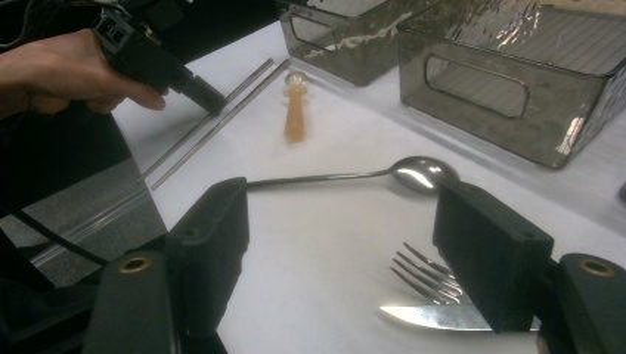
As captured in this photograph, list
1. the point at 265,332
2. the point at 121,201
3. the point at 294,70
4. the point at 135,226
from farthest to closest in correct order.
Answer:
the point at 121,201 > the point at 135,226 > the point at 294,70 > the point at 265,332

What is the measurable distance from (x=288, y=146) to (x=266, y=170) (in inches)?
1.35

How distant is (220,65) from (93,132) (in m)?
0.989

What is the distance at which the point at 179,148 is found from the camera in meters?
0.341

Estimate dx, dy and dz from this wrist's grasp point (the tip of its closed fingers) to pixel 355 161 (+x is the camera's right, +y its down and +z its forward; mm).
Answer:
(28, -20, 164)

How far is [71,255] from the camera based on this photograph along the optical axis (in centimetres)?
111.8

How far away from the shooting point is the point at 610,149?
232mm

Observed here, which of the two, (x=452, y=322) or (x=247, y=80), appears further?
(x=247, y=80)

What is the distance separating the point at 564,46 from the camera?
1.072 ft

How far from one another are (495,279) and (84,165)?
1.497m

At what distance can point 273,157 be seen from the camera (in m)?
0.302

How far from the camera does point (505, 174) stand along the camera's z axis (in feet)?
0.774

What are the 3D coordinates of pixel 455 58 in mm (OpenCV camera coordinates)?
(106, -88, 237)

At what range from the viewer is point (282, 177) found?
0.281 meters

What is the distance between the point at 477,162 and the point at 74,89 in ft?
1.121

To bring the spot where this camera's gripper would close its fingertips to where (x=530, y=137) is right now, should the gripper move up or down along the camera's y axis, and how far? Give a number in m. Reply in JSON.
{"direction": "up", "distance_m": 0.034}

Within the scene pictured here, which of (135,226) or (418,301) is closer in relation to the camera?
(418,301)

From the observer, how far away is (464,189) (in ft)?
0.297

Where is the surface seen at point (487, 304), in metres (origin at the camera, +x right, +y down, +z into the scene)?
(0.042, 0.031, 0.077)

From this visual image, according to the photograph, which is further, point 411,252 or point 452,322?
point 411,252

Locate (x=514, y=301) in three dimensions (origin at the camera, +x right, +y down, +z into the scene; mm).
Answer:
(45, 28, 71)

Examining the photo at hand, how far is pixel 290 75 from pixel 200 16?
0.832 metres

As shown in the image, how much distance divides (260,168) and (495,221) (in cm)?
23.9

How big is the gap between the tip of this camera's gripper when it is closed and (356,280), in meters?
0.110

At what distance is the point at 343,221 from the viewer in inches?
9.30

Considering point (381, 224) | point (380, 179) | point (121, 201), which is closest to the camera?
point (381, 224)

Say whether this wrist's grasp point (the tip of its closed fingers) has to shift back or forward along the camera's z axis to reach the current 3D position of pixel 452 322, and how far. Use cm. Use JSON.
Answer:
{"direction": "forward", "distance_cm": 5.9}
